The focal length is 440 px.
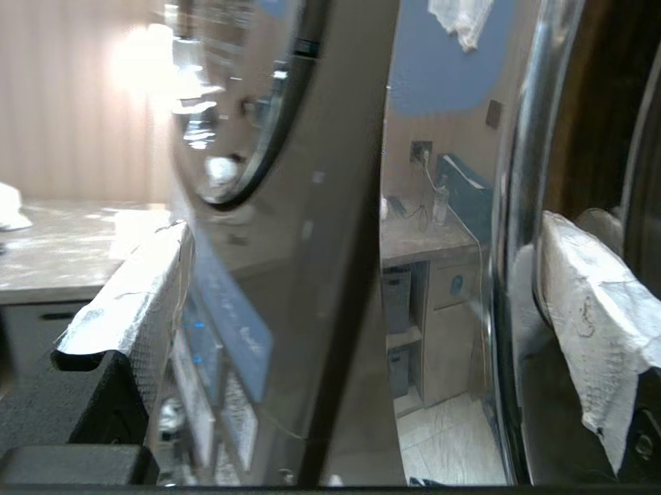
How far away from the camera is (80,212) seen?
1.285 m

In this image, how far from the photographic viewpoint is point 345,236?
34.8cm

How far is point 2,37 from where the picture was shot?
1.112m

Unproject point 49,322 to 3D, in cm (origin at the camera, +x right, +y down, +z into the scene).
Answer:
(-71.1, 18.8, 110.7)

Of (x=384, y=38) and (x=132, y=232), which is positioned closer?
(x=384, y=38)

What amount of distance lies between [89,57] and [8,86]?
22.0 centimetres

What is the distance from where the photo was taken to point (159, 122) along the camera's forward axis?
133.4cm

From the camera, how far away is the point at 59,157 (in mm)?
1285

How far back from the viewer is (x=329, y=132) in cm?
33.1

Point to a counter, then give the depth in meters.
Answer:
[18, 269], 1.008 meters

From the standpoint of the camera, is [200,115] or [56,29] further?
[56,29]

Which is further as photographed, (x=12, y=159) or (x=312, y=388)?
(x=12, y=159)

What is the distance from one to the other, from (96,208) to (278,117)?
116.4 cm

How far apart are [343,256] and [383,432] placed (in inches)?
5.52

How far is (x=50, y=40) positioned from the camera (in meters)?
1.153

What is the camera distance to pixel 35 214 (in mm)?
1225

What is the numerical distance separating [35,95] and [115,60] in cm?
23.2

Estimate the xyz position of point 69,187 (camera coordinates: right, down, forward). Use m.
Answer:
(-0.791, -0.183, 1.331)
